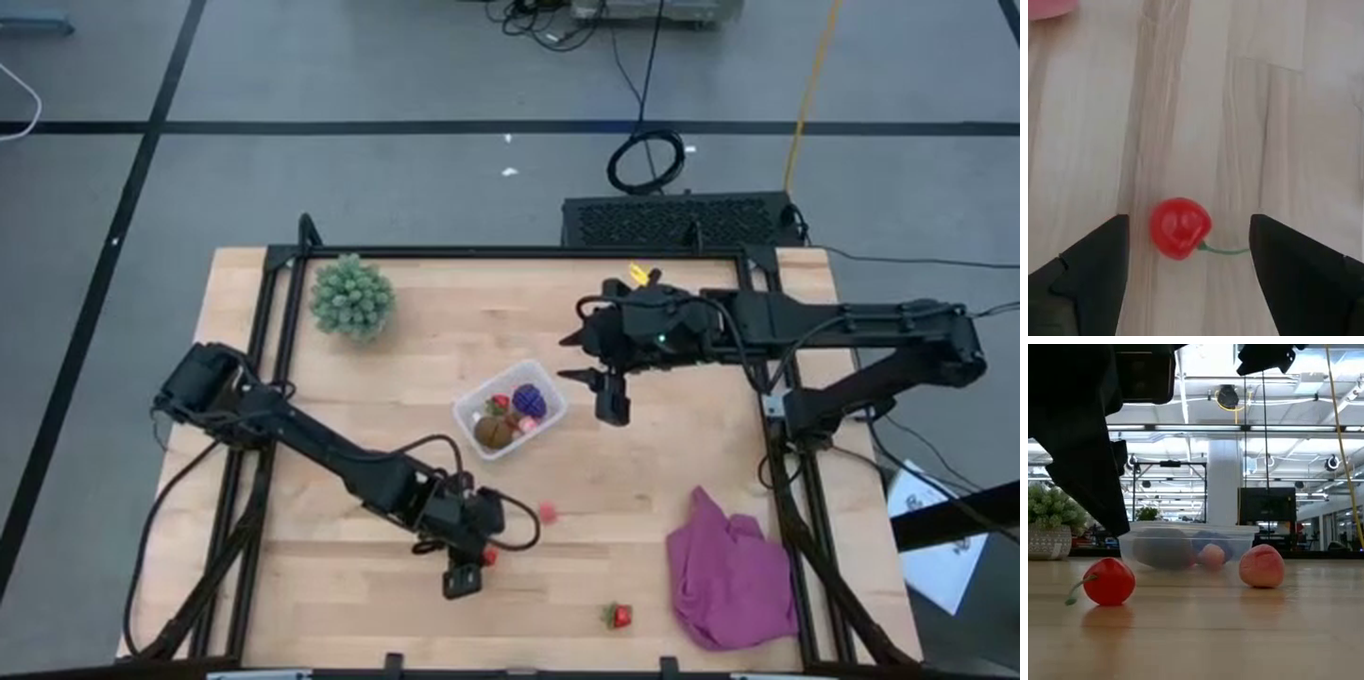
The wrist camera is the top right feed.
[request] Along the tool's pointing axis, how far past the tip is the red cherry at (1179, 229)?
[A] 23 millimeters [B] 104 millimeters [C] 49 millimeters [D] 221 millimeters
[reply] A
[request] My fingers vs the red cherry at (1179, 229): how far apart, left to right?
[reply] 4 millimeters to the left
